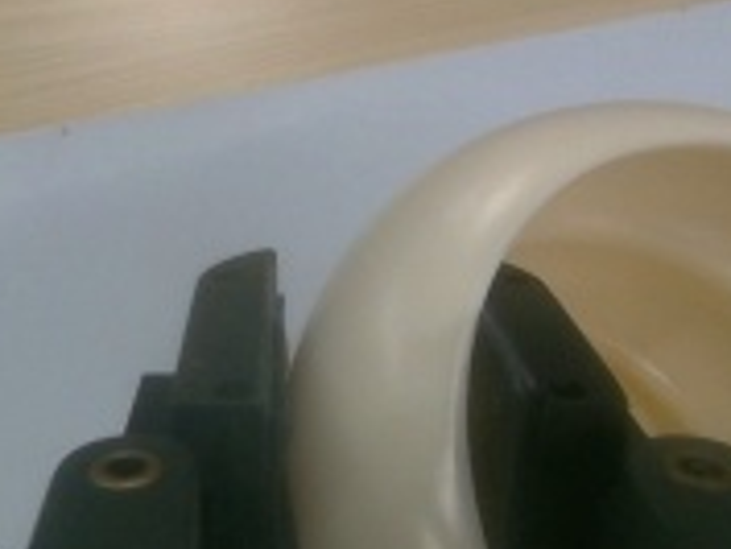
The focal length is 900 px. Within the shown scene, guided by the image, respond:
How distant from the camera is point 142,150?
0.22 metres

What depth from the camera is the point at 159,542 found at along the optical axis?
6.2 cm

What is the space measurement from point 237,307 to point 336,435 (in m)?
0.02

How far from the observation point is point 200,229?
211 millimetres

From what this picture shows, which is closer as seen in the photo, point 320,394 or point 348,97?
point 320,394

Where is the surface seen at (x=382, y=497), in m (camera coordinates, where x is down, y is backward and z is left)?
(0.017, -0.071, -0.001)

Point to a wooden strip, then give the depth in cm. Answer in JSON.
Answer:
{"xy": [26, 26], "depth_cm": 26.1}

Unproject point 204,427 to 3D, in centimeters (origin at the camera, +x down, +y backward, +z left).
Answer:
(1.3, -7.5, 1.4)

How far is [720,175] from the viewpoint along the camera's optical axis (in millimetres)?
106

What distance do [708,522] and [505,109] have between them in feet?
0.66

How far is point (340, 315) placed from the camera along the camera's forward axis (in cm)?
8.3

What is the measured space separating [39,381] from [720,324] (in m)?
0.13

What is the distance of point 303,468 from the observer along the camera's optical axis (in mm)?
79

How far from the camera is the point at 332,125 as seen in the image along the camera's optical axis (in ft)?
0.78

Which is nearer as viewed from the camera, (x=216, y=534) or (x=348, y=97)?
(x=216, y=534)

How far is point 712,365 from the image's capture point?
152 millimetres

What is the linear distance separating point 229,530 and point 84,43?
0.22 m

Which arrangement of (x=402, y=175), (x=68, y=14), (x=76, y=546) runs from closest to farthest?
(x=76, y=546)
(x=402, y=175)
(x=68, y=14)
